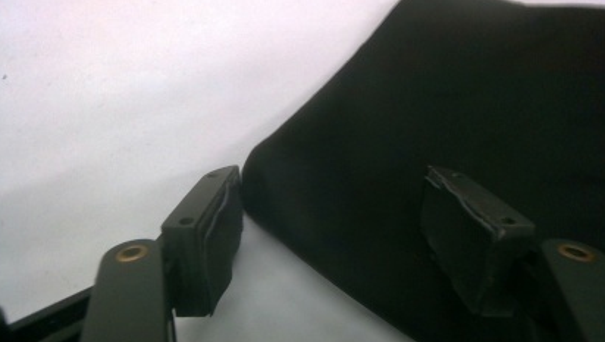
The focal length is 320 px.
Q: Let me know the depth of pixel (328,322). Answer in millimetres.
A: roughly 95 mm
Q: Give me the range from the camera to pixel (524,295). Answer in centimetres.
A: roughly 6.2 cm
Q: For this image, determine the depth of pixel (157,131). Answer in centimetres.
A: roughly 11.8 cm
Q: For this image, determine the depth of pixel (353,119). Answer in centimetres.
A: roughly 11.6 cm
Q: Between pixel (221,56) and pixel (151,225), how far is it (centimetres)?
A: roughly 7.6 cm
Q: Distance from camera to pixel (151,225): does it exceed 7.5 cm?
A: yes
